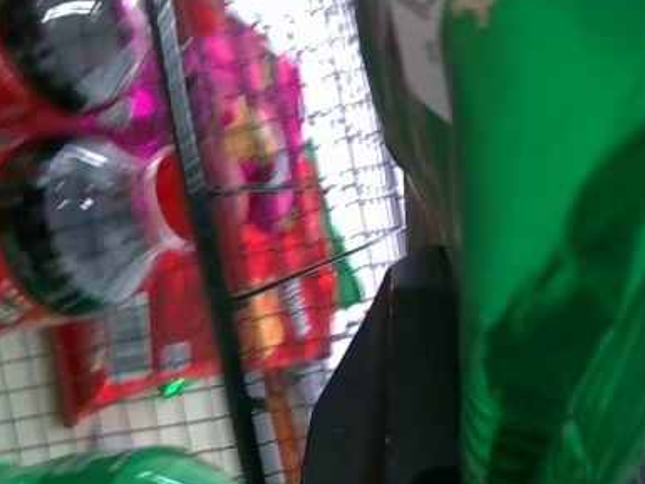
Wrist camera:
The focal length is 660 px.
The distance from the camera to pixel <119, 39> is 8.7 in.
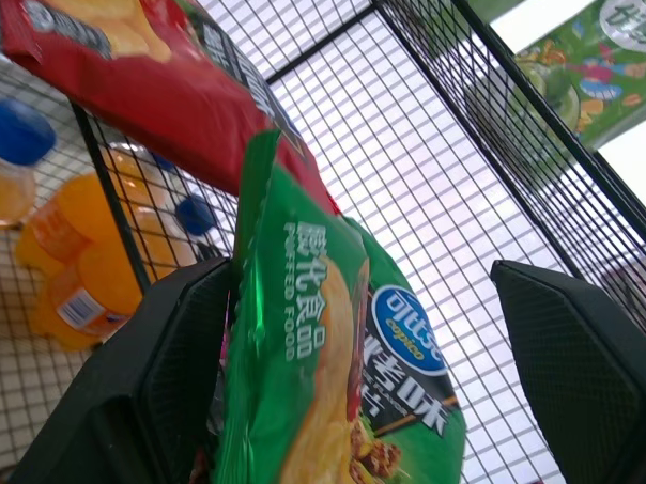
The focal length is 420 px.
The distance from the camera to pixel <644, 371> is 2.4 in.
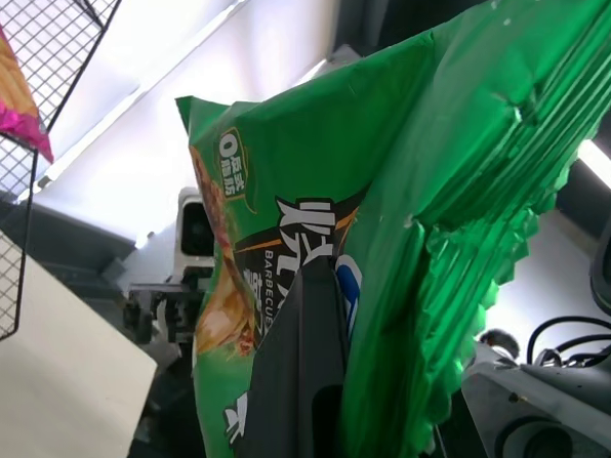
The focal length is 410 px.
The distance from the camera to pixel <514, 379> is 10.9 in.
